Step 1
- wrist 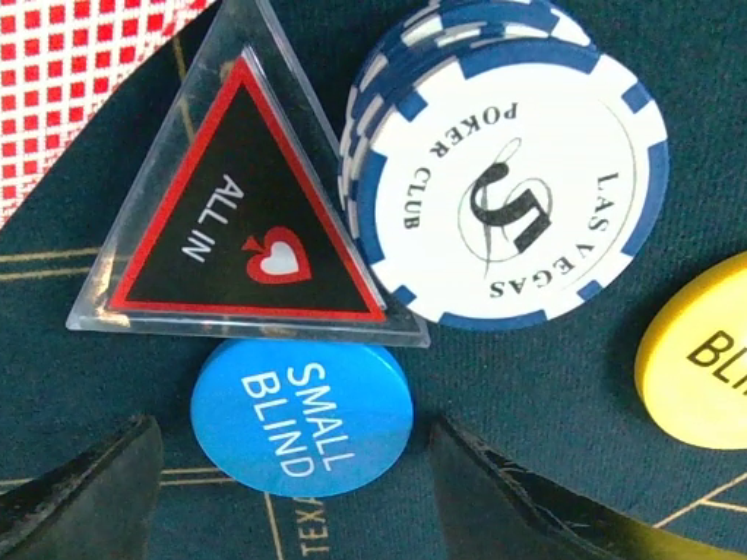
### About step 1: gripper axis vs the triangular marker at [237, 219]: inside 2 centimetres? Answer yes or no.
No

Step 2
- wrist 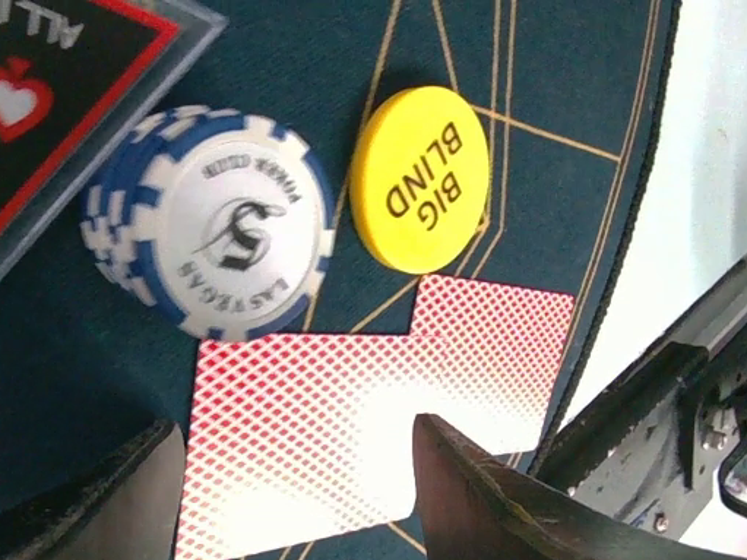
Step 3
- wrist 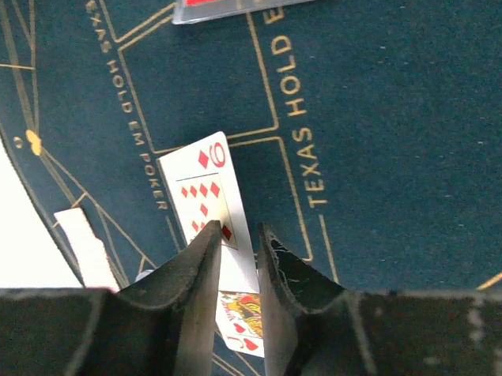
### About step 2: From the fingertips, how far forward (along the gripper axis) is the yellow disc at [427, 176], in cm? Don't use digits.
Six centimetres

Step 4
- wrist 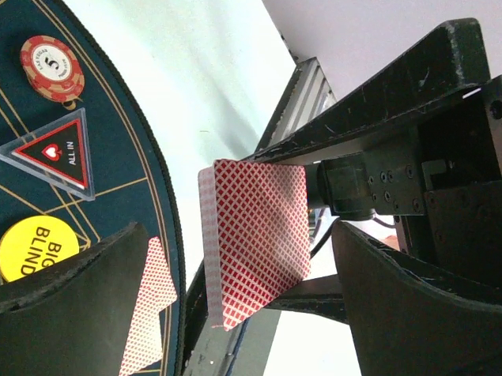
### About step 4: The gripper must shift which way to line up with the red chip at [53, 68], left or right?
Left

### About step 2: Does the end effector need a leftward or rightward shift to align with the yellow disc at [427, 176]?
Right

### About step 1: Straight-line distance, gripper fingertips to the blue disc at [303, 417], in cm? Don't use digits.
One centimetre

